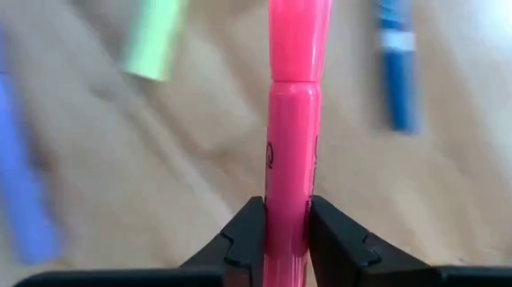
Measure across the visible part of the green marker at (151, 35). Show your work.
True size ≈ 2.1 cm
Opposite edges: (133, 31), (176, 41)
Size in the image = sqrt((176 - 133)^2 + (41 - 31)^2) = 44 px
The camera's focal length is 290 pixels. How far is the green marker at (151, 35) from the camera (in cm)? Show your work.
Depth = focal length * true size / size in the image = 290 * 2.1 / 44 = 13.8 cm
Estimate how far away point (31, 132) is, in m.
0.143
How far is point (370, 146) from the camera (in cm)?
17.8
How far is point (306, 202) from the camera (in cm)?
8.4
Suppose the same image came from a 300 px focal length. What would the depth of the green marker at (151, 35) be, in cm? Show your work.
Depth = focal length * true size / size in the image = 300 * 2.1 / 44 = 14.3 cm
